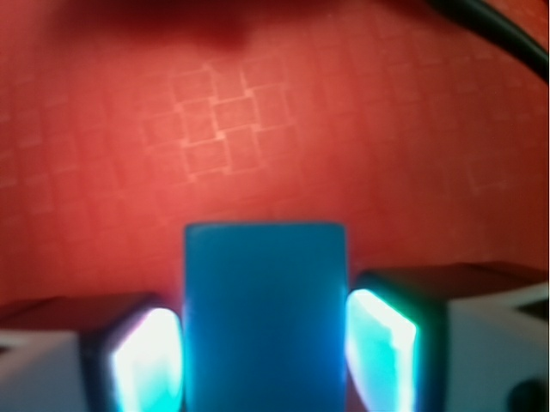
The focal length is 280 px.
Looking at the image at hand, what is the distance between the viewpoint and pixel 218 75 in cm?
7.6

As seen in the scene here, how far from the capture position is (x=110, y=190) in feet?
0.24

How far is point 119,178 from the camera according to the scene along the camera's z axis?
74 mm

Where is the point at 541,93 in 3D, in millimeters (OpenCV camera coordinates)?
(89, -37, 78)

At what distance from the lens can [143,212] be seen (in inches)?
2.94

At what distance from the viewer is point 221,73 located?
0.08 m

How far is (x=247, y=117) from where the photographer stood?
0.08 meters

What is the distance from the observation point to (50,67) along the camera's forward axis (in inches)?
2.90

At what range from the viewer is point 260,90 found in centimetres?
7.6

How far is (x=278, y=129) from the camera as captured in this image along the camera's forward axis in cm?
7.6

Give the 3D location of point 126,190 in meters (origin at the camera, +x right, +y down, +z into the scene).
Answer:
(-0.036, -0.005, 0.074)

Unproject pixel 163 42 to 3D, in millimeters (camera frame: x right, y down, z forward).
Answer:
(-27, -46, 75)
